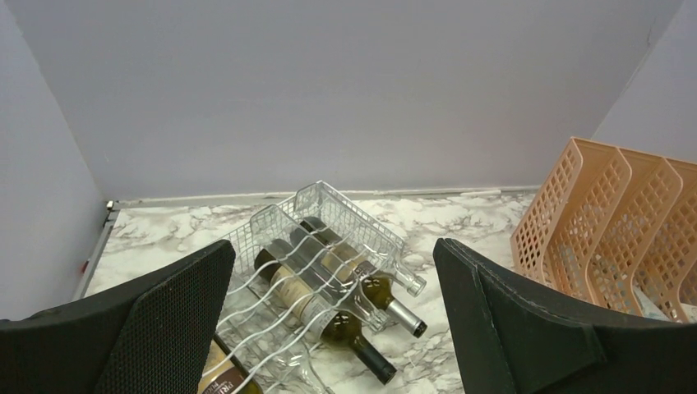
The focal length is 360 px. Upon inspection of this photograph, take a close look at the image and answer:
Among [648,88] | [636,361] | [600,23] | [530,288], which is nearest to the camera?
[636,361]

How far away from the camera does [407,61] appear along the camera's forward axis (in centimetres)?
69.1

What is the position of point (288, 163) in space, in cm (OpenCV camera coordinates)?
(-14.2, -8.5, 80.5)

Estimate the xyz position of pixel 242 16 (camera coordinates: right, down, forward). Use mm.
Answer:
(-181, -307, 587)

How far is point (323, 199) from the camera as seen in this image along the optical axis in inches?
26.41

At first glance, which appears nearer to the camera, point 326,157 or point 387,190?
point 326,157

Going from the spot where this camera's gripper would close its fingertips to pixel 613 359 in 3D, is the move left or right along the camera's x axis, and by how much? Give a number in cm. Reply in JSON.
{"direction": "right", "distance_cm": 4.6}

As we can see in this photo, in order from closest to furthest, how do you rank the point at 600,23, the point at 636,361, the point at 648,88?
1. the point at 636,361
2. the point at 600,23
3. the point at 648,88

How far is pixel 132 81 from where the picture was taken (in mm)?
626

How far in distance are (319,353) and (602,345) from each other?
57.2 cm

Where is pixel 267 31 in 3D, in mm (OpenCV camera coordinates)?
(-145, -293, 610)

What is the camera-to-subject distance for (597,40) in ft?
2.418

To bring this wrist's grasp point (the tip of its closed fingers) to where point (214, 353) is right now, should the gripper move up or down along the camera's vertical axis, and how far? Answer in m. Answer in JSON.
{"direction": "down", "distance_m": 0.185}

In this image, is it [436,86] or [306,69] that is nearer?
[306,69]

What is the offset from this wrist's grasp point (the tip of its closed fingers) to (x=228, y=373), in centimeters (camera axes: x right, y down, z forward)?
(-15.2, 20.4, 30.9)

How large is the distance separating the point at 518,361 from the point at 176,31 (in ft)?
2.238

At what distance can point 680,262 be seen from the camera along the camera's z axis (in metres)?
0.647

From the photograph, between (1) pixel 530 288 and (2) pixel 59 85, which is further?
(2) pixel 59 85

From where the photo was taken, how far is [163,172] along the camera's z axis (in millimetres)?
762

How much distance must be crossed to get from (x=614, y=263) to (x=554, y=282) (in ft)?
0.382

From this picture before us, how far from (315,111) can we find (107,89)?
375mm

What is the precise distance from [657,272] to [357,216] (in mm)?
598

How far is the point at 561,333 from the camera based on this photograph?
0.211 feet

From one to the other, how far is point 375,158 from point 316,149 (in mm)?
143

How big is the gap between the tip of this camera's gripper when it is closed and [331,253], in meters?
0.442

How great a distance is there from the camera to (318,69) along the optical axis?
670 millimetres

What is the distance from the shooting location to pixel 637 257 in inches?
25.06
